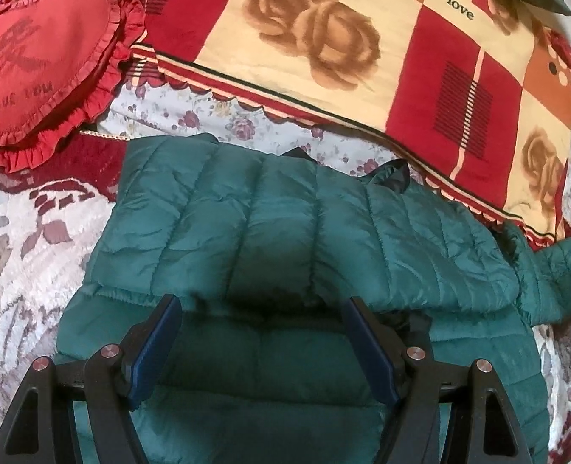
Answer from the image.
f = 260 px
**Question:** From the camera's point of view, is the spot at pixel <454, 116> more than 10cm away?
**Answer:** Yes.

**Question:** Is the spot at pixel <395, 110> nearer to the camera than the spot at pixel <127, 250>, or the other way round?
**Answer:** The spot at pixel <127, 250>.

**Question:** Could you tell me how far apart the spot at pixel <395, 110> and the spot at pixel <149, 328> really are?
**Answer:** Roughly 36.3cm.

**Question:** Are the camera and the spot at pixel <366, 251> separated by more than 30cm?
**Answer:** No.

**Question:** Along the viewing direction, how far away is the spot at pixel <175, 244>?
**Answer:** Roughly 15.2cm.

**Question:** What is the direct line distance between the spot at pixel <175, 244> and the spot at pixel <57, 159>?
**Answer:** Roughly 29.7cm.

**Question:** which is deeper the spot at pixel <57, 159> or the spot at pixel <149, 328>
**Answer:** The spot at pixel <57, 159>.

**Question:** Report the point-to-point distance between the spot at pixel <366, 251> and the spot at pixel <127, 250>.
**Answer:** Roughly 15.7cm.

